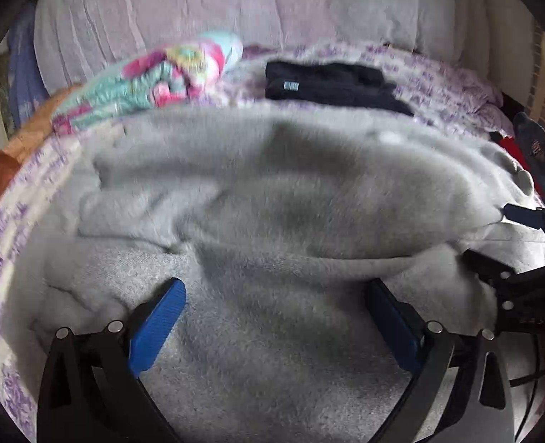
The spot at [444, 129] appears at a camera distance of 29.2 cm.
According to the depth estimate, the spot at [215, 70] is 34.9 cm from the camera.
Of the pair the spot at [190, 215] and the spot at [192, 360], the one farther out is the spot at [190, 215].
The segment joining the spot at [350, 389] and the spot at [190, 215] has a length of 13.3 cm.
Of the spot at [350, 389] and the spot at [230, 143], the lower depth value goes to the spot at [350, 389].
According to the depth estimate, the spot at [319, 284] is 10.6 cm from the camera.
